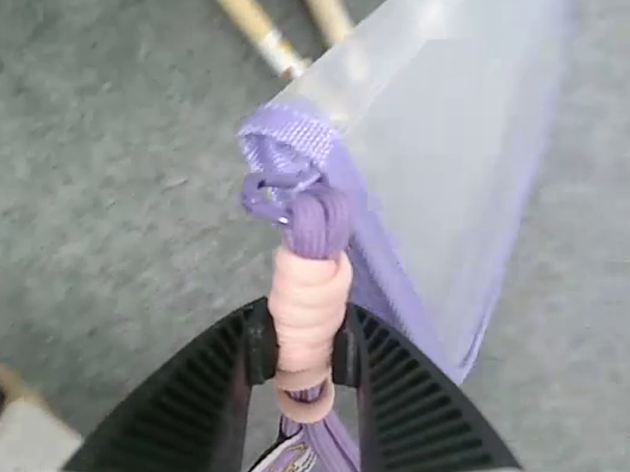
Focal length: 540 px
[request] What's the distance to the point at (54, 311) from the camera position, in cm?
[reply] around 23.6 cm
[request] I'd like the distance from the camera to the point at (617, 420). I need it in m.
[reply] around 0.374 m
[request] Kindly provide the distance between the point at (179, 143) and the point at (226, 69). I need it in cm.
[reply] around 4.2 cm
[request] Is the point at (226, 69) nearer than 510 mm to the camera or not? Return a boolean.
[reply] true
